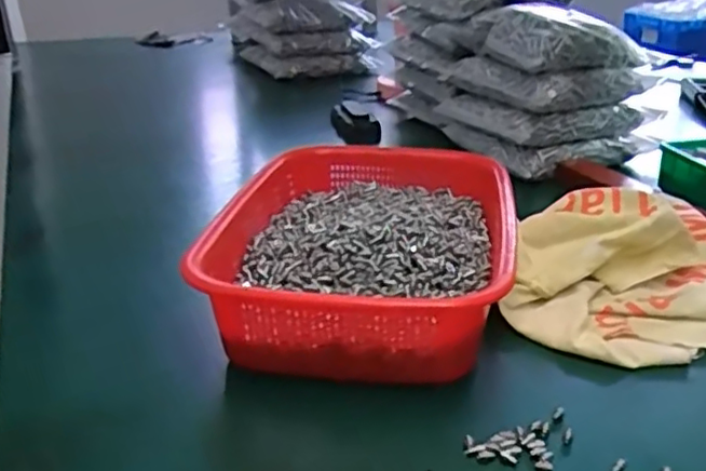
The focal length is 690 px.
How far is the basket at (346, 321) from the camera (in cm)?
53.4
